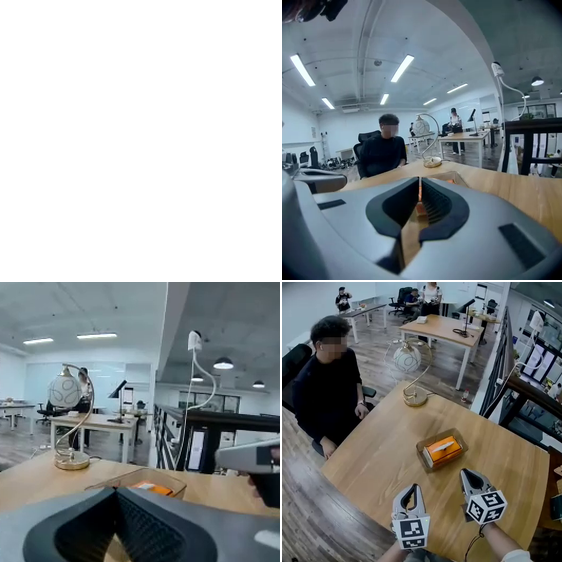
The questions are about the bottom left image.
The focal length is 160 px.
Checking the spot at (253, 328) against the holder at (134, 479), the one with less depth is the holder at (134, 479).
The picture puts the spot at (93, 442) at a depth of 363 centimeters.
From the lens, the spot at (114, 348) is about 513 centimeters away.
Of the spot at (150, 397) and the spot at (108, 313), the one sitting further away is the spot at (150, 397).
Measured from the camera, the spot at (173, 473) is 66 centimeters away.
